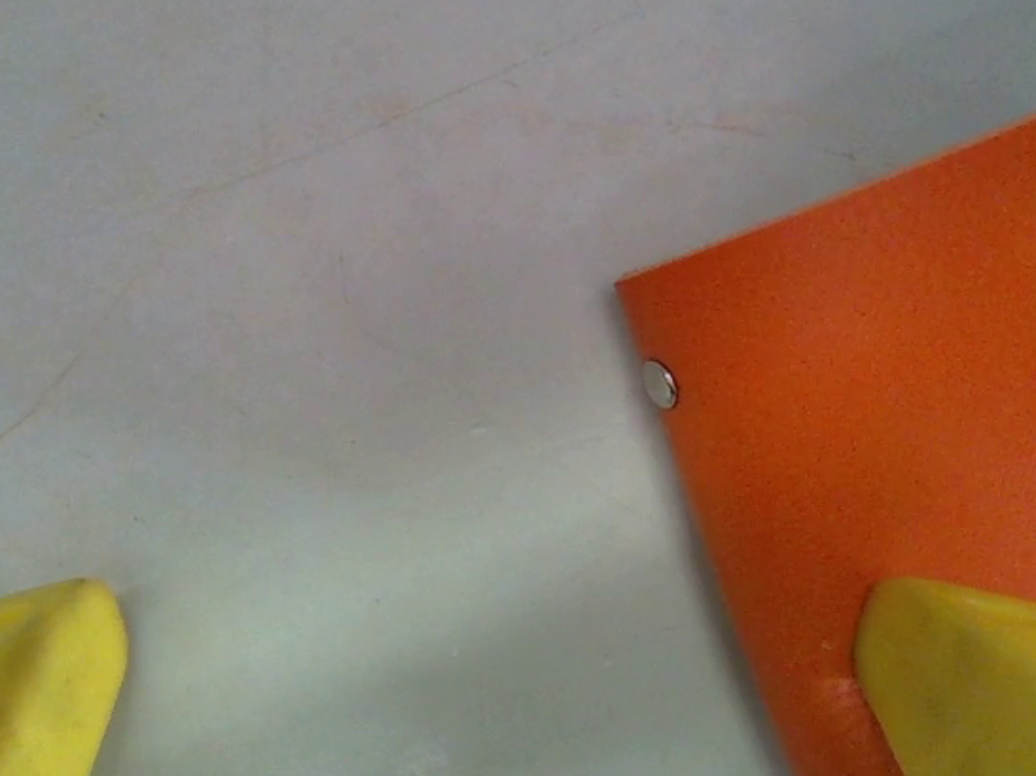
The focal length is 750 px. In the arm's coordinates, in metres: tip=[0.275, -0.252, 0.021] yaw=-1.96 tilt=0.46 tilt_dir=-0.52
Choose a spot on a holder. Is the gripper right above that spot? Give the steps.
Holder: at (896, 455)
Where the gripper would land: (489, 601)
Offset right in the picture ≈ 0.048 m
Offset up in the picture ≈ 0.021 m
Picture right, in the arm's axes = (cos(yaw), sin(yaw)) = (cos(-1.96), sin(-1.96)) = (-0.379, -0.925)
Picture up, in the arm's axes = (-sin(yaw), cos(yaw)) = (0.925, -0.379)
Move = offset right * picture right + offset up * picture up = 0.048 * (-0.379, -0.925) + 0.021 * (0.925, -0.379) = (0.001, -0.052) m
New position = tip + move = (0.275, -0.252) + (0.001, -0.052) = (0.276, -0.304) m
Length of the move = sqrt(0.001^2 + (-0.052)^2) = 0.052 m
Lined up (within 0.02 m)? 0.052 >= 0.02, so no
